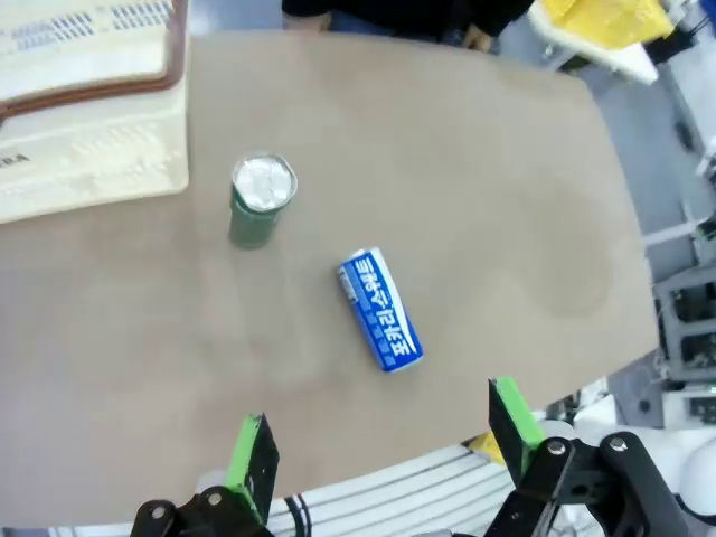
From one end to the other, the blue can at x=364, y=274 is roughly 13.1 cm.
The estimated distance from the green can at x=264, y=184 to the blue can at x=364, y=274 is 15.1 cm.
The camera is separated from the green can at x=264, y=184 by 31.9 cm.
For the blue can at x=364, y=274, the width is 5.0 cm.
